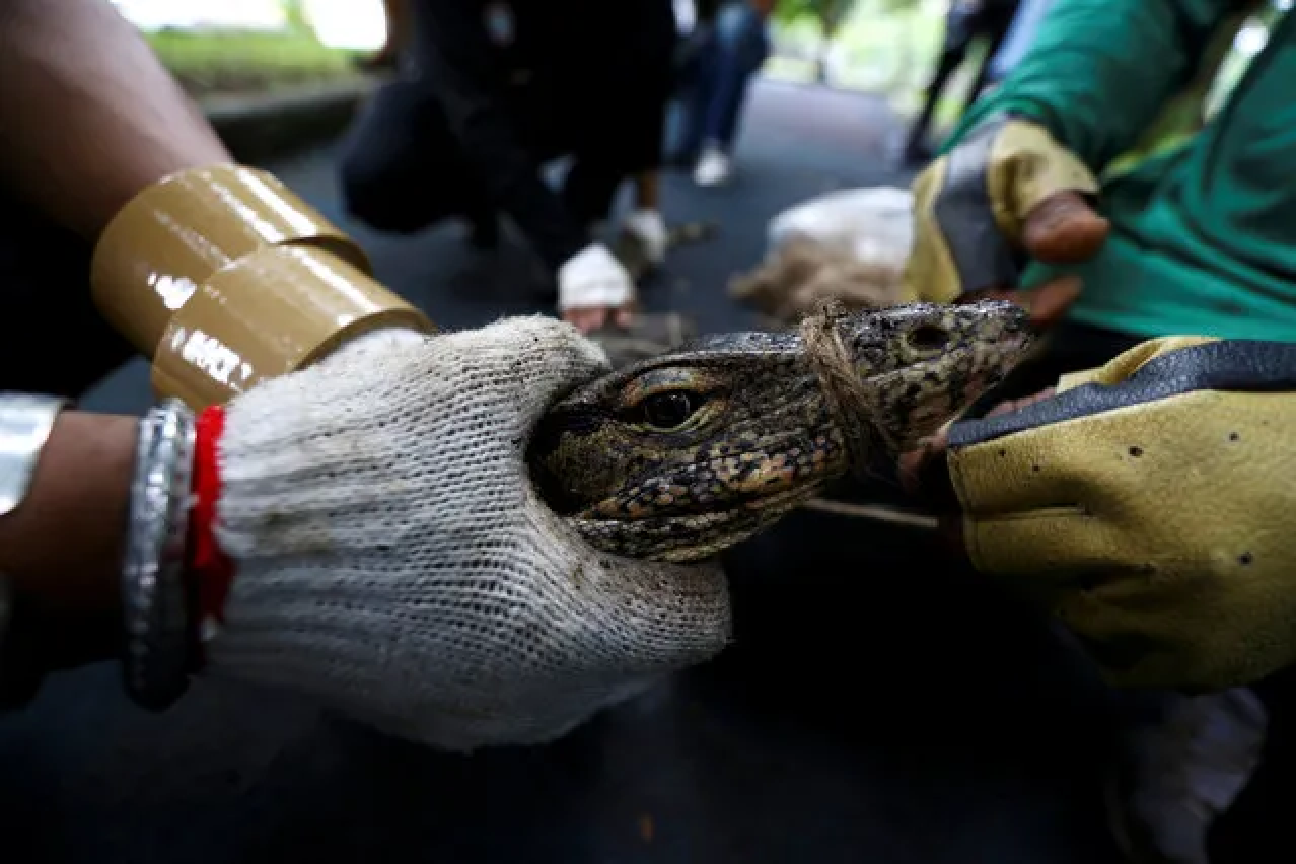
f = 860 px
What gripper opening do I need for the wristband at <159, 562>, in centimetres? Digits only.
1.3

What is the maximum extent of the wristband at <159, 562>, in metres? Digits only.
0.065

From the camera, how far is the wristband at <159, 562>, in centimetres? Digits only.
17.7

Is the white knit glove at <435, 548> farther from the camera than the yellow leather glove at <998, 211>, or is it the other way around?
yellow leather glove

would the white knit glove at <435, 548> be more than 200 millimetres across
nope

